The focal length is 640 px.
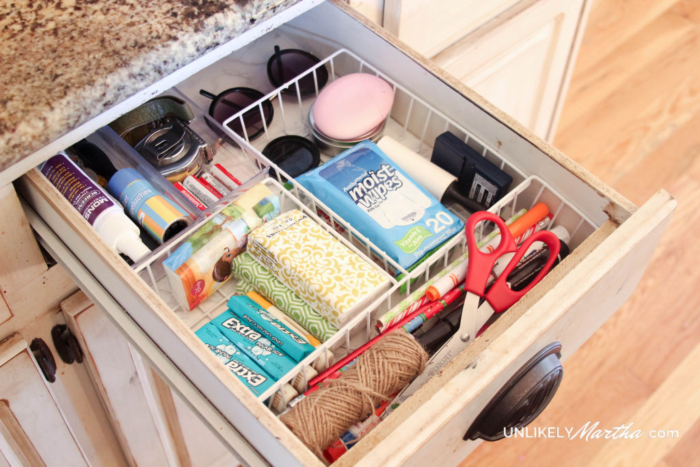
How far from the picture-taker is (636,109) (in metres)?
1.82

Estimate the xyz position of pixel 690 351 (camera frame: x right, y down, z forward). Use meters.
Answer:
(0.74, 0.25, 1.39)

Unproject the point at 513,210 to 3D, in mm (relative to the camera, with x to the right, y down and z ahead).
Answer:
(190, -27, 747)

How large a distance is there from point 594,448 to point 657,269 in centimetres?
47

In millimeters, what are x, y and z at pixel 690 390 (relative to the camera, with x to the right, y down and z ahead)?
(707, 325, 1332)

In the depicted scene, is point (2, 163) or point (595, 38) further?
point (595, 38)

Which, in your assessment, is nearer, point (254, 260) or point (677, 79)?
point (254, 260)

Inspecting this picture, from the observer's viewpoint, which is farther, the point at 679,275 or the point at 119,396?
the point at 679,275

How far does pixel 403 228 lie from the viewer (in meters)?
0.70

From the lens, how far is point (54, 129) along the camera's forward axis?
21.6 inches

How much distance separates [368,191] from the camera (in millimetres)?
724

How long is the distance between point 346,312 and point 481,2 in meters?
0.64

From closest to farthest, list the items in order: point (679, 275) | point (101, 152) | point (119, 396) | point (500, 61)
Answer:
point (101, 152), point (119, 396), point (500, 61), point (679, 275)

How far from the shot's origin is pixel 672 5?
2117 mm

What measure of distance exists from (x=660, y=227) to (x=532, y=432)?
790mm

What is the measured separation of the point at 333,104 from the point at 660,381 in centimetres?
98

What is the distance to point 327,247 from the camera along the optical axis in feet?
2.18

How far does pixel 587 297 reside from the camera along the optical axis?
1.97 feet

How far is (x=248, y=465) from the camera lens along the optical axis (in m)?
0.56

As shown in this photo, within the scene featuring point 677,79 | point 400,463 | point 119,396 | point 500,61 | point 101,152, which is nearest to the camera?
point 400,463

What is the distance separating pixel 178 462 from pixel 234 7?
2.54ft

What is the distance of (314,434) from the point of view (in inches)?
21.6

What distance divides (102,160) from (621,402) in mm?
1120
